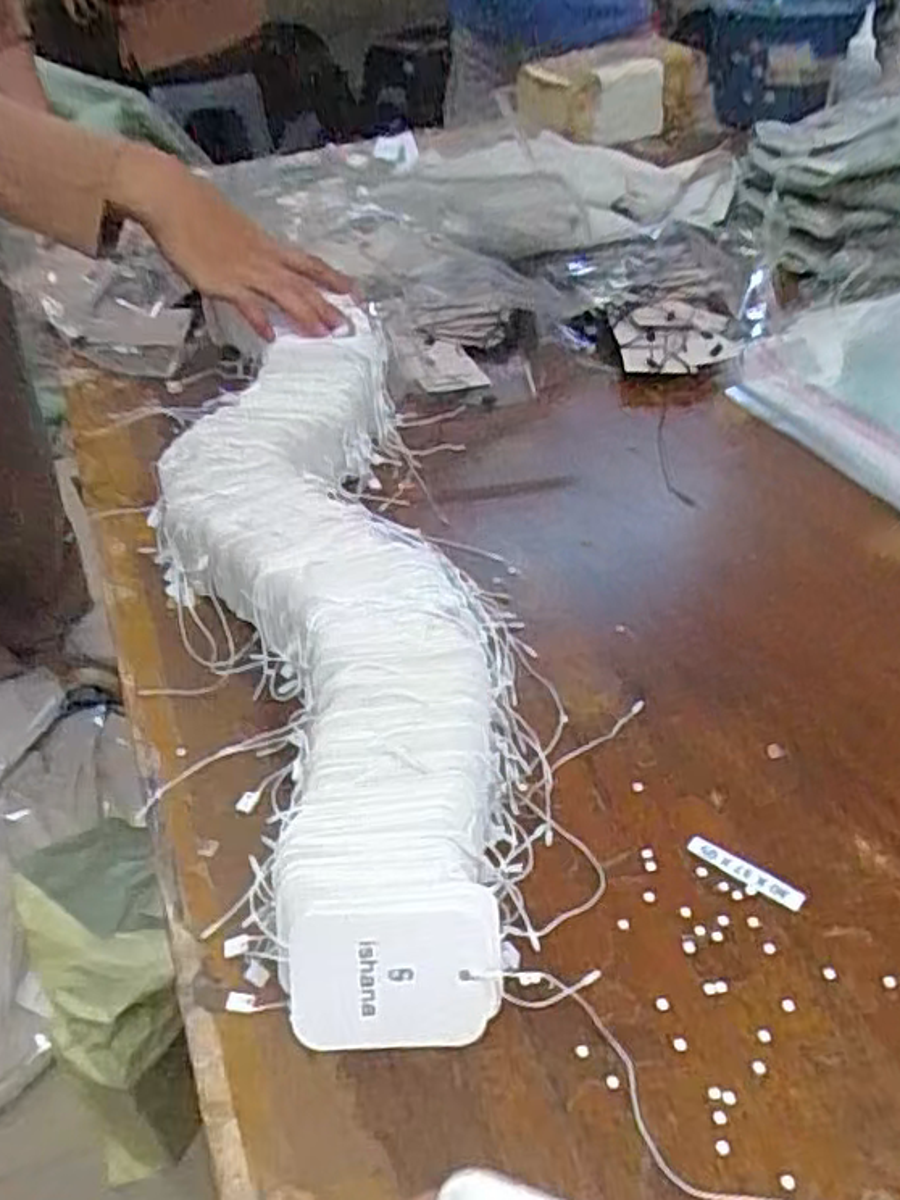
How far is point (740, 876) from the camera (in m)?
0.39
